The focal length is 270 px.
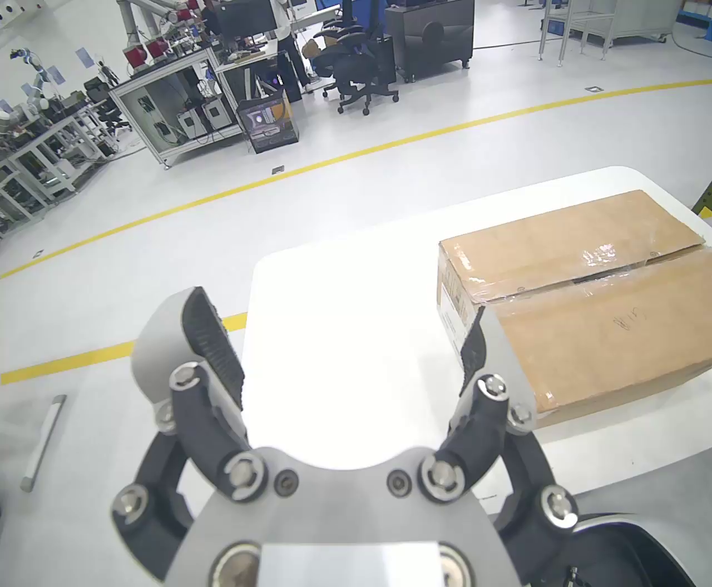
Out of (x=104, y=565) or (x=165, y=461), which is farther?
(x=104, y=565)

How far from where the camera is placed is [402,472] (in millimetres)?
60

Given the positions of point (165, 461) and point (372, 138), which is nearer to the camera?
point (165, 461)

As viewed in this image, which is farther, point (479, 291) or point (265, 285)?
point (265, 285)

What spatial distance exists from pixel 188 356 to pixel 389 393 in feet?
1.073

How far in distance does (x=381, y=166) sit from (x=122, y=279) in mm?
1885

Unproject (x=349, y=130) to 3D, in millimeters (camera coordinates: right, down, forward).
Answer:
(27, -1455, 2298)

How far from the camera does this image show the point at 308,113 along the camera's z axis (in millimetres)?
2716

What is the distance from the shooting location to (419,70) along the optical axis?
2.839 m

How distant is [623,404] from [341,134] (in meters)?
2.566

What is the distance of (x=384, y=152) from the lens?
78.43 inches

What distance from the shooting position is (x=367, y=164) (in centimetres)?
192.5

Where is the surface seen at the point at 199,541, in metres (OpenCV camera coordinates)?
(-0.029, 0.049, 0.049)

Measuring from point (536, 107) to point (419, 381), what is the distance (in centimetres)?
275.1

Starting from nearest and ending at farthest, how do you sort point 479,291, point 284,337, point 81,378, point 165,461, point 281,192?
point 165,461 < point 479,291 < point 284,337 < point 81,378 < point 281,192

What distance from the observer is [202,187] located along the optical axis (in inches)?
84.53

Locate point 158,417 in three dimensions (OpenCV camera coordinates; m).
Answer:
(-0.059, 0.038, 0.081)

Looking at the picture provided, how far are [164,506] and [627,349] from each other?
325 millimetres

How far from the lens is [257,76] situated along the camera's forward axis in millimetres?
2362

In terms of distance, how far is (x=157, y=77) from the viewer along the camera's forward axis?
2285 millimetres

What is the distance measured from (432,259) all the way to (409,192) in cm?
132.0

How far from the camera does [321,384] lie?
1.326 feet

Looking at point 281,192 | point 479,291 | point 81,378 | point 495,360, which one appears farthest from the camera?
point 281,192
